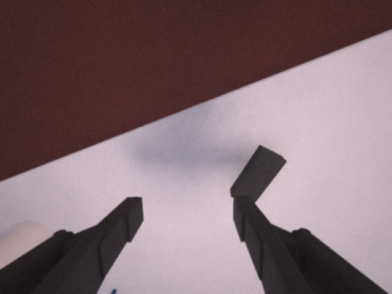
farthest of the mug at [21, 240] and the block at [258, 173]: the mug
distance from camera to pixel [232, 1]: 0.662 m
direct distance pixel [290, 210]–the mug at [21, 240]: 0.463 m
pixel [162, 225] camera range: 0.285 m
